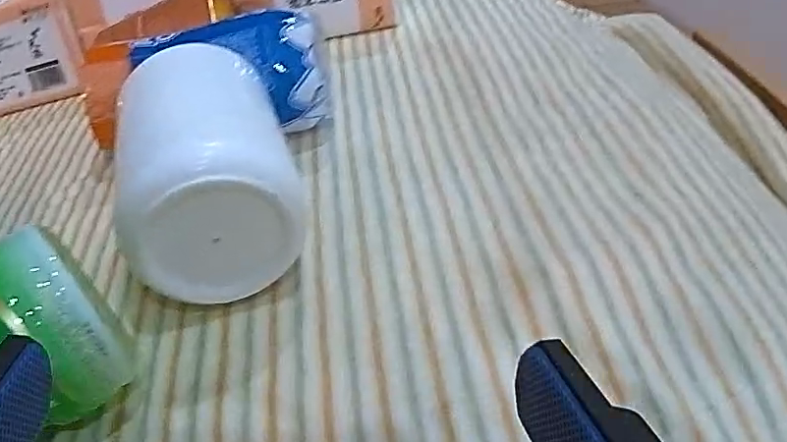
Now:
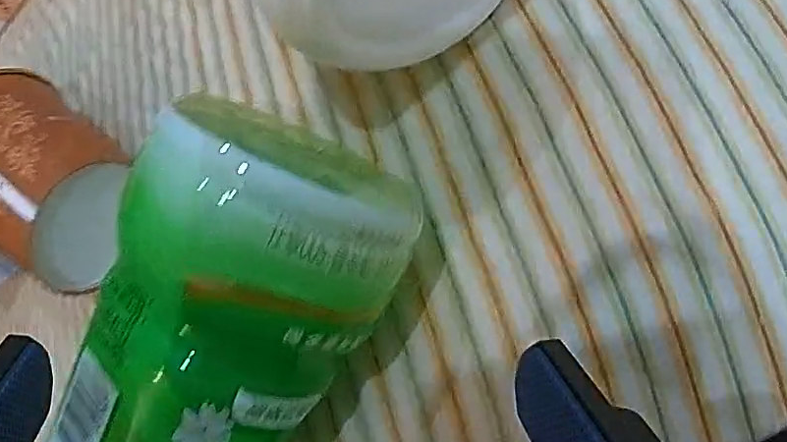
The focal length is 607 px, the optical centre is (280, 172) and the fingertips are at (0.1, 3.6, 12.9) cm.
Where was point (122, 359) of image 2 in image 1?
out of view
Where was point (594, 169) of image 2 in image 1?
[263, 409]
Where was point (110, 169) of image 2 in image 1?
out of view
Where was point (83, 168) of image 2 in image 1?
out of view
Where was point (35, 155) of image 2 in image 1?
out of view
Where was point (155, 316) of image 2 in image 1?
out of view
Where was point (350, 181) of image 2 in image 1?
[111, 329]
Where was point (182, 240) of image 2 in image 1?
[0, 282]
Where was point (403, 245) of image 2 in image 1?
[121, 378]
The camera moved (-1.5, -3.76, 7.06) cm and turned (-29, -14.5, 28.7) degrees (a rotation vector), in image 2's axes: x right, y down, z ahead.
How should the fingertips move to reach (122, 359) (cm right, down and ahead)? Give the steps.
Same point in image 1: out of view, so can't triangulate
Depth ≈ 12.4 cm
Right of the camera ≈ -3.4 cm
Down from the camera ≈ 4.1 cm
Offset = (right, down, depth) − fingertips = (-3.4, 4.1, 12.4) − (0.1, 3.6, 12.9) = (-3.5, 0.5, -0.5) cm
Between the fingers? maybe
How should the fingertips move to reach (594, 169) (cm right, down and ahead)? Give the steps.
Same point in image 1: (263, 409)
Lens distortion: too large to triangulate
Depth ≈ 12.6 cm
Right of the camera ≈ 7.2 cm
Down from the camera ≈ -0.1 cm
Offset = (right, down, depth) − fingertips = (7.2, -0.1, 12.6) − (0.1, 3.6, 12.9) = (7.1, -3.7, -0.3) cm
Between the fingers? no
